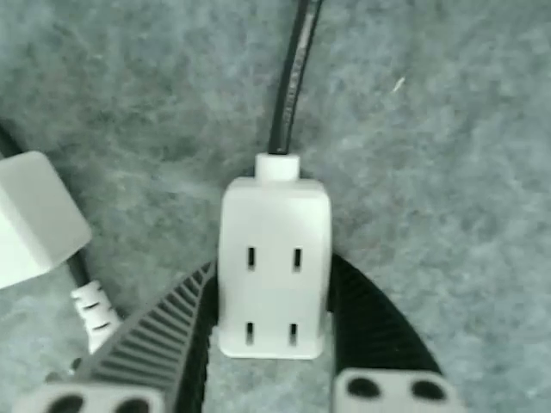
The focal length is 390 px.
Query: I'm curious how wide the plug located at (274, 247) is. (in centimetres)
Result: 2.9 cm
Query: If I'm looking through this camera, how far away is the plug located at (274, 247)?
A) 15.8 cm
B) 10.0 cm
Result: B
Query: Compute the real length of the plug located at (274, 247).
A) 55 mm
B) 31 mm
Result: A
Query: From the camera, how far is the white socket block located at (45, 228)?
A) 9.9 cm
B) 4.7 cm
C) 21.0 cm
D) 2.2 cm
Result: A
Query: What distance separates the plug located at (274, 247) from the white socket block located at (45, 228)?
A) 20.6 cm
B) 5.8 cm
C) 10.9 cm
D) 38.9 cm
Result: B
